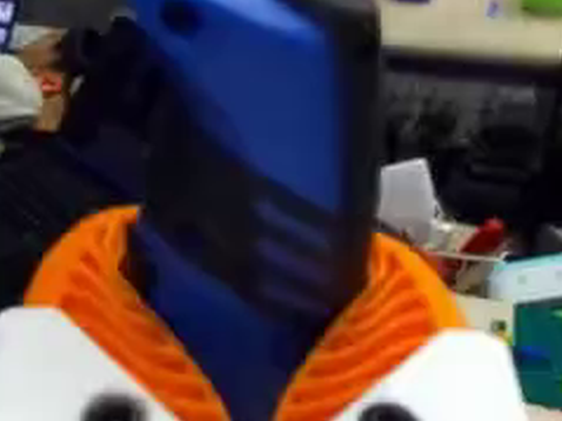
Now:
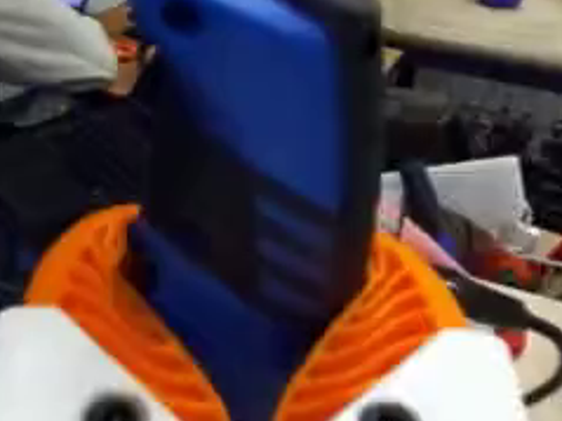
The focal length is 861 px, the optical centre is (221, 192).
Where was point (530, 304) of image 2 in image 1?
hidden
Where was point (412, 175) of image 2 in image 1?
hidden
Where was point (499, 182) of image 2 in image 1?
[408, 184]
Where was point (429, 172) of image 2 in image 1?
hidden
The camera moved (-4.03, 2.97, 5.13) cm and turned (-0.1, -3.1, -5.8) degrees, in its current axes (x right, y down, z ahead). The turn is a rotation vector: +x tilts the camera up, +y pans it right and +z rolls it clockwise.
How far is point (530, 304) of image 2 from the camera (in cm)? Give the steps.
In image 1: hidden, so can't triangulate
Depth: about 85.6 cm
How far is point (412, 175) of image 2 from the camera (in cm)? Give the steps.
In image 1: hidden, so can't triangulate
Depth: about 112.5 cm
